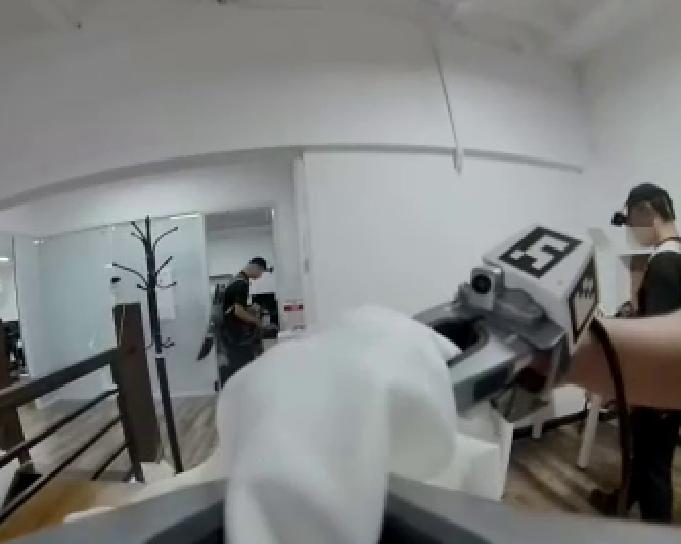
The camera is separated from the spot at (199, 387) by 3.65 m.
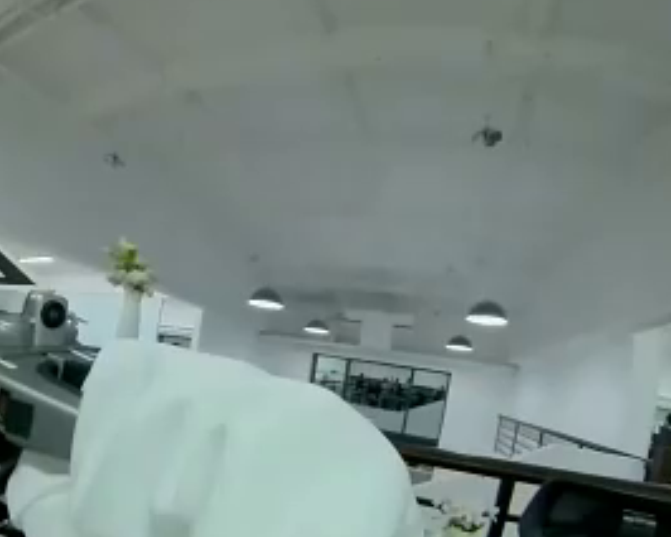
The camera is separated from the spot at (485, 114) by 3.34 m.
